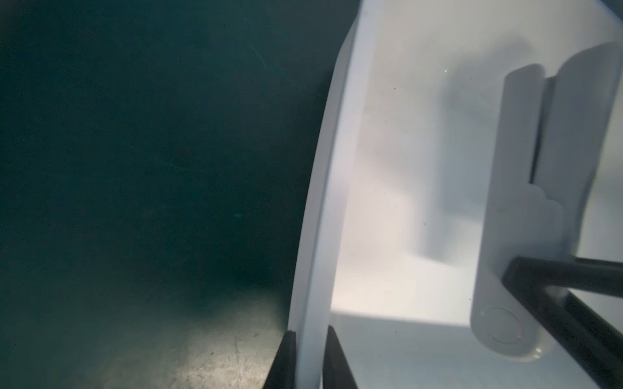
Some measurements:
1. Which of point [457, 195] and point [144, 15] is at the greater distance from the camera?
point [457, 195]
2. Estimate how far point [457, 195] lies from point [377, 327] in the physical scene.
~4.4 inches
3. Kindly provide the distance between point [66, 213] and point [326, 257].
~5.2 inches
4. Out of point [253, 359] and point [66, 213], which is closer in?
point [66, 213]
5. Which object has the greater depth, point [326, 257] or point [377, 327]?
point [377, 327]
